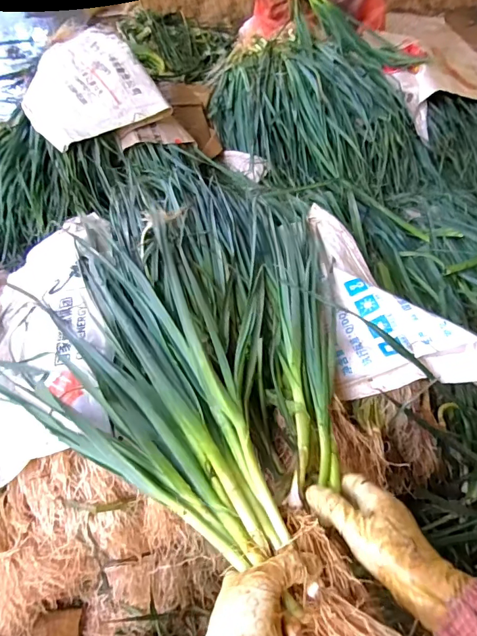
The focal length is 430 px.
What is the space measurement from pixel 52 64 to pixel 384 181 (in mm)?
992

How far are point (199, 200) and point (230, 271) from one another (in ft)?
0.838

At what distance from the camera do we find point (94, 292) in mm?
707

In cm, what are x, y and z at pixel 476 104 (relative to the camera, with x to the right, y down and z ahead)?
(73.4, -66.1, 131.9)

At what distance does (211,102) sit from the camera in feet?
4.849

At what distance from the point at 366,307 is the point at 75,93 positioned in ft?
3.088

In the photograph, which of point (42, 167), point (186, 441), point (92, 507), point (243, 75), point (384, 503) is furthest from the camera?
point (243, 75)

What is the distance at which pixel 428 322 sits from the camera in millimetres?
614

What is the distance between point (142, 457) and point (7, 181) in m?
1.019

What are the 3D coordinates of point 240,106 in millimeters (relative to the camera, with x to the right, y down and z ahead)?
(7, -683, 1376)

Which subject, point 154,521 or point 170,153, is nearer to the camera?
point 154,521

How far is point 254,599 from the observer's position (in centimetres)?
30.9

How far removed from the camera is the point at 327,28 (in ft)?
5.095

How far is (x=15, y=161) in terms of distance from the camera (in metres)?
1.183

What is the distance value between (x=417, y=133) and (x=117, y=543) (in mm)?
1359

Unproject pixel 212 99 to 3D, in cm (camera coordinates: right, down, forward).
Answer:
(-9.0, -75.9, 148.4)

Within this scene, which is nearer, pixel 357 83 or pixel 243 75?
pixel 357 83

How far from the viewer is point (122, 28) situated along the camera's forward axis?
1.846m

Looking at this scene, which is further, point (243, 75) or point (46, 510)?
point (243, 75)

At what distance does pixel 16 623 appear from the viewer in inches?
22.02

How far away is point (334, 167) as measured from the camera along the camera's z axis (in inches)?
46.42

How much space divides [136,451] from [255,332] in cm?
22.5

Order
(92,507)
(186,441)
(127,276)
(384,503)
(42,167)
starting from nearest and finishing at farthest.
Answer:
(384,503), (186,441), (92,507), (127,276), (42,167)
